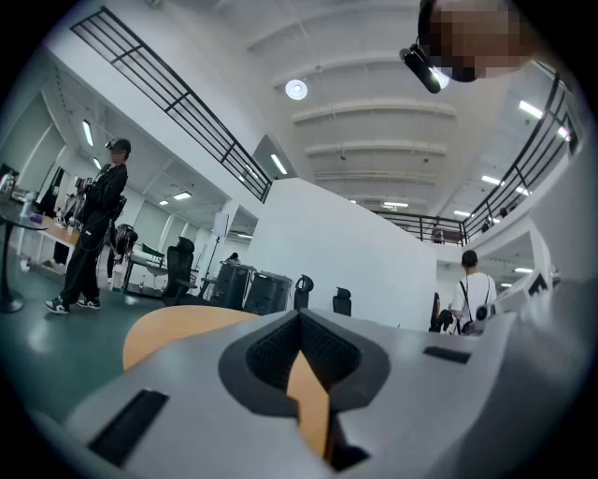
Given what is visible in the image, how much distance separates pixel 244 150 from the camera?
10.435ft

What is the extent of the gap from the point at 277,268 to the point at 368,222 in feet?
7.118

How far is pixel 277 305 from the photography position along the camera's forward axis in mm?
2033

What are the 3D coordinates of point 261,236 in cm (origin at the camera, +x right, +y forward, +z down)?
(-98.3, 354.3, -8.0)

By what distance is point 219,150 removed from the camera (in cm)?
259.0

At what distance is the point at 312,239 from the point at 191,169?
2.794m

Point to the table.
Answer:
(168,327)

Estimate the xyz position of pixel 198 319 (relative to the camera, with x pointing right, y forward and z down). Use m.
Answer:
(-0.523, 0.581, 0.416)

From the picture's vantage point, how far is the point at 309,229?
10.126 feet

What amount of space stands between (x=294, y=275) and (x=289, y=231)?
1.034 m

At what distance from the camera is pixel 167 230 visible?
196.66 inches

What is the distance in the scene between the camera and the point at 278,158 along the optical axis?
5.257 metres

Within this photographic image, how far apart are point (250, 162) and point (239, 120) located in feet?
3.918

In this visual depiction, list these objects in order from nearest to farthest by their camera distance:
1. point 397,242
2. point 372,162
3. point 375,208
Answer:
1. point 397,242
2. point 372,162
3. point 375,208

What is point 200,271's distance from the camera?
248.6 centimetres

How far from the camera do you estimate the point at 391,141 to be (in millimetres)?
4345

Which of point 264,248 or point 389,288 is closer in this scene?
point 389,288

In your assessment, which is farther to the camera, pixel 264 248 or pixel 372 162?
pixel 372 162
